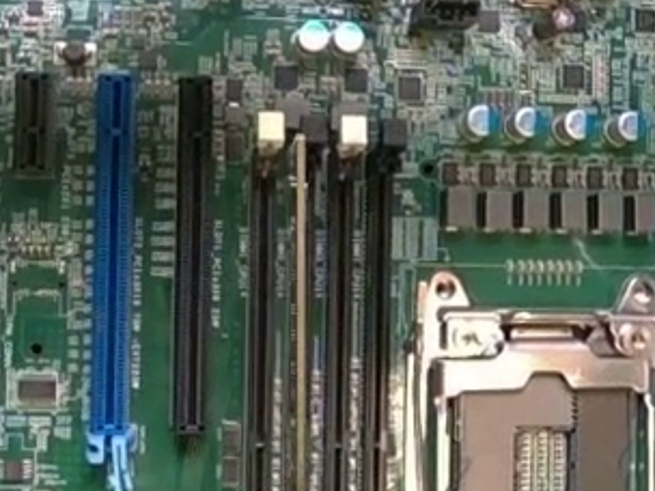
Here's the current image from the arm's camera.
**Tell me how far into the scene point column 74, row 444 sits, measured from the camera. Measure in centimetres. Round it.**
21 centimetres

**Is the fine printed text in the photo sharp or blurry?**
Blurry

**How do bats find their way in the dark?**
Many bats use echolocation, making high-pitched calls and listening for the echoes.

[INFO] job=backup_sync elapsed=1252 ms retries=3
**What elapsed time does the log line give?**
1252 ms

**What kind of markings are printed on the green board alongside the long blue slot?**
Small white lettering

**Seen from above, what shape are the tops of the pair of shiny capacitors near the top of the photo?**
Round

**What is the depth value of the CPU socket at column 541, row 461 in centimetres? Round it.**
24 centimetres

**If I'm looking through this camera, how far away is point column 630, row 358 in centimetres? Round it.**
24 centimetres

